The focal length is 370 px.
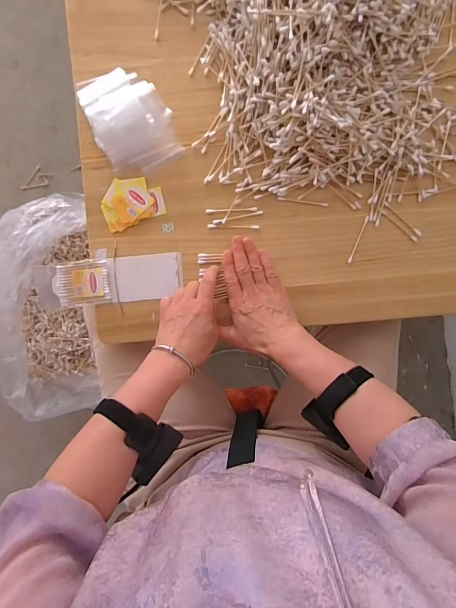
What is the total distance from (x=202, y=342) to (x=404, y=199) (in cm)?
32.7

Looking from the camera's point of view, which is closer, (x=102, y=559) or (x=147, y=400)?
(x=102, y=559)

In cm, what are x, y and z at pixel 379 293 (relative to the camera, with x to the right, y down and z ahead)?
(20.3, -1.4, 49.1)

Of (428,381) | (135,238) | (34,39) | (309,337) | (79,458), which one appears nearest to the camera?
(79,458)

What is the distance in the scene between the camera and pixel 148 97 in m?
0.476

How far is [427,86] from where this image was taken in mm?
483

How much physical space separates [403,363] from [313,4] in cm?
76.7

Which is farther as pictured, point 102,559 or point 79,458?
point 79,458

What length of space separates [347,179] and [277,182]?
9.3 centimetres

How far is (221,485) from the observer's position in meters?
0.295

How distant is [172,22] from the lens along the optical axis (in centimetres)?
49.4

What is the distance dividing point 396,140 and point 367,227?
115 millimetres

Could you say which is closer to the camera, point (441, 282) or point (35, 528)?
point (35, 528)

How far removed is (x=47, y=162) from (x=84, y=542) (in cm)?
95.0

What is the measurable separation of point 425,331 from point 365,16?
2.236 feet

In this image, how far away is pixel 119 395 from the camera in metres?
0.397

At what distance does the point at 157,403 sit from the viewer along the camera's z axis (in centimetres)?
40.8

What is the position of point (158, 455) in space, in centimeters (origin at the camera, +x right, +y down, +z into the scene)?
(-7.9, 17.2, 41.8)

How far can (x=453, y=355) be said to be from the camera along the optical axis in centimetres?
83.3

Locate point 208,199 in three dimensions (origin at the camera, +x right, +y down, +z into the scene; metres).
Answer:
(-0.027, -0.142, 0.500)

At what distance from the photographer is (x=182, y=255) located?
0.505 meters

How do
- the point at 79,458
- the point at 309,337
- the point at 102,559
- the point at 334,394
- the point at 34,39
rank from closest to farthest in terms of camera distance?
the point at 102,559
the point at 79,458
the point at 334,394
the point at 309,337
the point at 34,39

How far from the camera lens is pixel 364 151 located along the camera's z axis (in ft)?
1.529
